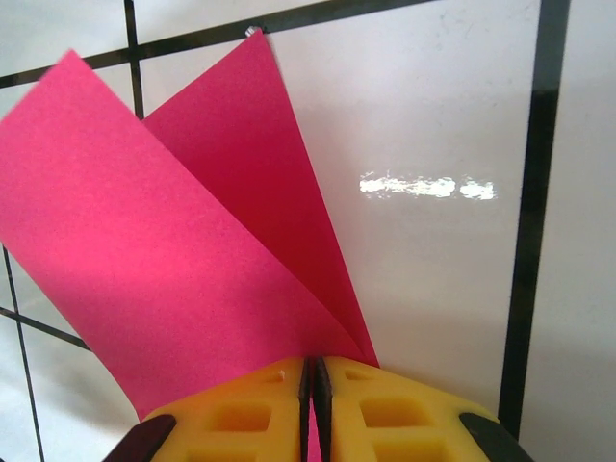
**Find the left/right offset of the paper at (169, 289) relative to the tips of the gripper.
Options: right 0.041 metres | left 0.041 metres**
left 0.041 metres

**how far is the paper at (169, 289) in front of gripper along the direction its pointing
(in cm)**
2.1 centimetres.

